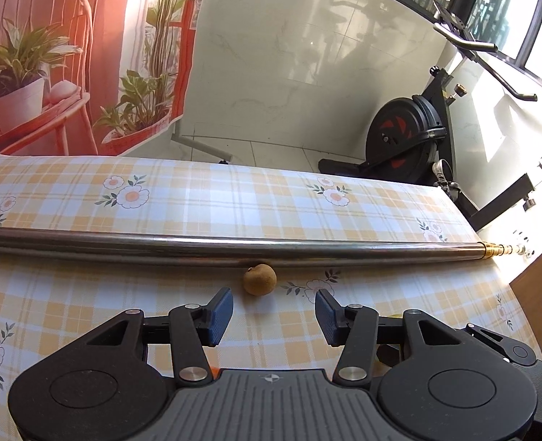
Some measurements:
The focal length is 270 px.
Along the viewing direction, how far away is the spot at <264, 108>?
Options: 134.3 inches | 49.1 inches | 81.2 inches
49.1 inches
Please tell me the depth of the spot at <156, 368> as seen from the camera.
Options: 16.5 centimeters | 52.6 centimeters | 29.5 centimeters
16.5 centimeters
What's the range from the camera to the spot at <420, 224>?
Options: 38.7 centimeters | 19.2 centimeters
38.7 centimeters
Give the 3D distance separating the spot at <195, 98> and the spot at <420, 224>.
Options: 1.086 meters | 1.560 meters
1.086 meters
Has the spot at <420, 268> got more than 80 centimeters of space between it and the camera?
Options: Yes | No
No
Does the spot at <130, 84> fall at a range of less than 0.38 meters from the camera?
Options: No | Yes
No
